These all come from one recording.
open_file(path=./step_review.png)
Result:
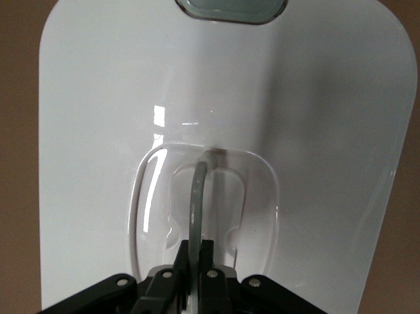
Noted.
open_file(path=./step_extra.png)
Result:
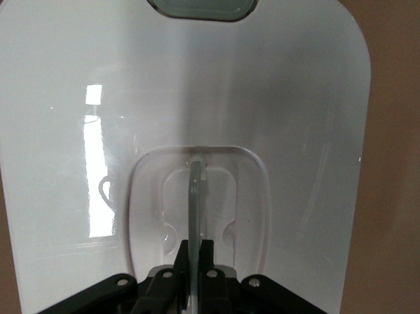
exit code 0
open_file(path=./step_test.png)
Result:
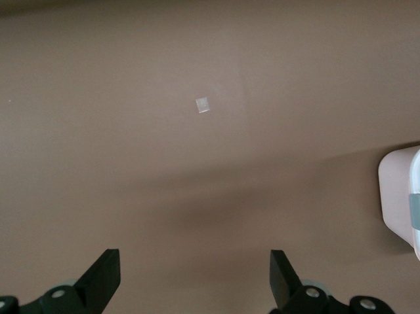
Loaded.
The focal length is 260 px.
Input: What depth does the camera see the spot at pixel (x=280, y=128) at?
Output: 55.5cm.
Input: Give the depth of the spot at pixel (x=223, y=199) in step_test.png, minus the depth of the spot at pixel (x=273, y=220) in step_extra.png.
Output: 38.3cm.
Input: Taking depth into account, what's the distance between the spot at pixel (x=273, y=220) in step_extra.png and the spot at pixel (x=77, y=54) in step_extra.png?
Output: 17.8cm.
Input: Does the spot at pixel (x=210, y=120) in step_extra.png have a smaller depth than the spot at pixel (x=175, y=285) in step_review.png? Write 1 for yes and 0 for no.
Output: 0
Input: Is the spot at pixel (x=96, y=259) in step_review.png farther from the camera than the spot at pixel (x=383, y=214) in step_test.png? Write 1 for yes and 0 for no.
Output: 0
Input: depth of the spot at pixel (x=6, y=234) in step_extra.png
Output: 19.2cm.
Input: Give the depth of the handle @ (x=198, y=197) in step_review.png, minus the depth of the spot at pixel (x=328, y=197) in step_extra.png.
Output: -4.6cm.
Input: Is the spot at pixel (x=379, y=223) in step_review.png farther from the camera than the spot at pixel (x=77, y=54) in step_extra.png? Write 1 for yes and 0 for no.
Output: 1
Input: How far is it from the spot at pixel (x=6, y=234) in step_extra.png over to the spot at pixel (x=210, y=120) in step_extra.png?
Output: 17.7cm.
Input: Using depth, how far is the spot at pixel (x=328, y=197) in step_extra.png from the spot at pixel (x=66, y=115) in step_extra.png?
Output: 19.8cm.
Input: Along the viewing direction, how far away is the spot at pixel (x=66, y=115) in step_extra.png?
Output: 16.5cm.
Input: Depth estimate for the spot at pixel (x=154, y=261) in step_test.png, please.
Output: 60.6cm.
